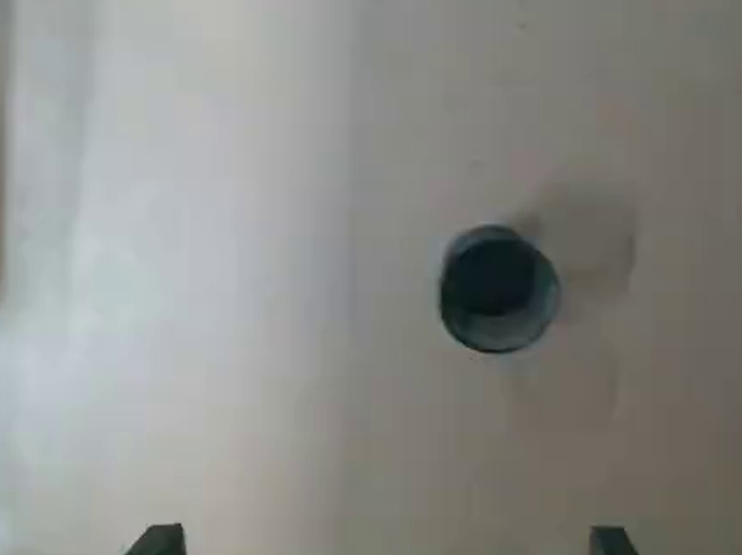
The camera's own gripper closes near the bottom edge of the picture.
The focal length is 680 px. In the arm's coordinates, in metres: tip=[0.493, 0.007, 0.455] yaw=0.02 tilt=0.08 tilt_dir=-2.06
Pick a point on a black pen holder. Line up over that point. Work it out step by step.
Black pen holder: at (496, 287)
Spot straight below the gripper: (442, 262)
Offset right in the image ≈ 0.047 m
Offset up in the image ≈ -0.022 m
Image right, in the arm's axes = (cos(yaw), sin(yaw)) = (cos(0.02), sin(0.02)) = (1.000, 0.020)
Image up, in the arm's axes = (-sin(yaw), cos(yaw)) = (-0.020, 1.000)
Move = offset right × image right + offset up × image up = 0.047 × (1.000, 0.020) + (-0.022) × (-0.020, 1.000) = (0.047, -0.021) m
New position = tip + move = (0.493, 0.007) + (0.047, -0.021) = (0.540, -0.014) m
Length of the move = √(0.047² + (-0.021)²) = 0.051 m
Already lined up (within 0.02 m)? 0.051 ≥ 0.02, so no
